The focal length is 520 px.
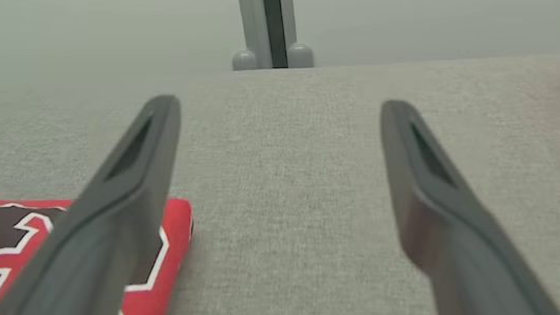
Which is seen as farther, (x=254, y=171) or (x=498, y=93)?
(x=498, y=93)

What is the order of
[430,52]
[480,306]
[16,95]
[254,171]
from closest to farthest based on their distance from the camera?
[480,306] → [254,171] → [16,95] → [430,52]

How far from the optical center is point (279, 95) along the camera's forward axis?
15.29 inches

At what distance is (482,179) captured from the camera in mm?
273

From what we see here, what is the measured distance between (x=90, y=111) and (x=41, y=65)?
0.523 m

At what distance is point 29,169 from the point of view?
0.322 metres

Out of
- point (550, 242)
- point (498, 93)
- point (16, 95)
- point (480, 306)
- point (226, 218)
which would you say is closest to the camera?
point (480, 306)

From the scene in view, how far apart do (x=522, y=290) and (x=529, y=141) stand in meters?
0.259

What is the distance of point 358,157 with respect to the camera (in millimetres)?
300

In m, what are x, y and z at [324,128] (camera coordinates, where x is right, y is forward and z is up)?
(0.030, 0.335, 0.020)

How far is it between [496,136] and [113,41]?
0.658 meters

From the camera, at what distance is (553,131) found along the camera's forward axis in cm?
30.6

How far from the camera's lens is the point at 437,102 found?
35.5cm

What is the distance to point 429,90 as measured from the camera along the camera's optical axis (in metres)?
0.373

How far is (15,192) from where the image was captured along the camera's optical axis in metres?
0.299

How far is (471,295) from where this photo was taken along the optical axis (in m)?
0.070

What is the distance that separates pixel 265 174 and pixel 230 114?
0.084 metres

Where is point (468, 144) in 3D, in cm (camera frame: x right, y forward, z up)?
(11.3, 30.2, 0.8)

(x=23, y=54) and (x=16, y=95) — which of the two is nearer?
(x=16, y=95)

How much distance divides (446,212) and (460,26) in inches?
29.07

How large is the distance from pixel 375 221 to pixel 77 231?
19.6 centimetres

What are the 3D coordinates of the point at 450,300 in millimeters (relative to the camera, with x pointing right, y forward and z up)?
(25, 76, -21)

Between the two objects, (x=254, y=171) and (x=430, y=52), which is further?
(x=430, y=52)
